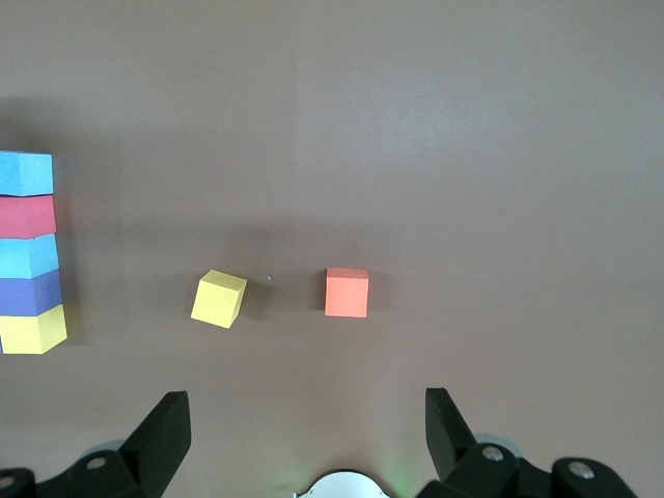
Going by the photo, to move the red block at <26, 217> to where the yellow cube at <220, 293> is, would you go right or left? Right.
In terms of the image's left and right, which way does the yellow cube at <220, 293> go to reach the orange cube at <347, 293>? Right.
The orange cube at <347, 293> is fixed in place; which horizontal direction should the light blue block at <26, 173> be shifted to reach it? Right.
Quick check: is the yellow cube at <220, 293> less than 0.1 metres wide? Reply YES or NO. YES.
Say whether the yellow cube at <220, 293> appears up or down from the light blue block at <26, 173> in the image. Down.
To reach the yellow cube at <220, 293> in this image, which way should the red block at <26, 217> go vertically? Down.
